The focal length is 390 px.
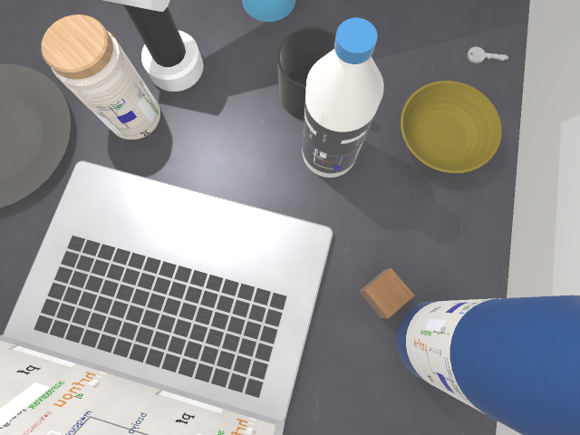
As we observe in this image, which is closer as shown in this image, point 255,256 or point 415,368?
point 415,368

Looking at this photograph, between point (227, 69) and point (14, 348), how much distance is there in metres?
0.415

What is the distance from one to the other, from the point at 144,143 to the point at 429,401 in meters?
0.456

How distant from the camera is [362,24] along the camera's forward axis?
0.284 metres

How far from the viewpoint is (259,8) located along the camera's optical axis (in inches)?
20.24

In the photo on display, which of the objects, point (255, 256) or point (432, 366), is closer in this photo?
point (432, 366)

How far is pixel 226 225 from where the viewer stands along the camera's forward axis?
45.8 cm

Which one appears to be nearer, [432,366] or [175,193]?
[432,366]

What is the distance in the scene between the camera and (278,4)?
0.509m

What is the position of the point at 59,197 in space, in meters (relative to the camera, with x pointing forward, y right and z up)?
(0.480, -0.287, 0.025)

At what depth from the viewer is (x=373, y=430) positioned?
0.418 metres

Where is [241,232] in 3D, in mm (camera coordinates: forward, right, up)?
(456, -57, -18)

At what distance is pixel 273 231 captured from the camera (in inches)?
17.96

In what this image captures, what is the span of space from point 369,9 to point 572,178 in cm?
50.6

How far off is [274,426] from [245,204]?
24.4 cm

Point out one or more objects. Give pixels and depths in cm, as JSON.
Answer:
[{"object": "bowl", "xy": [450, 127], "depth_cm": 49.4}, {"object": "bottle", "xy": [342, 100], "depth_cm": 32.2}, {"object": "key", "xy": [481, 55], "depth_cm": 51.8}, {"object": "jar", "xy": [101, 75], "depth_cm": 37.2}]

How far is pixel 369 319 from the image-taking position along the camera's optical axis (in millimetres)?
444

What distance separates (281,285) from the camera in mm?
442
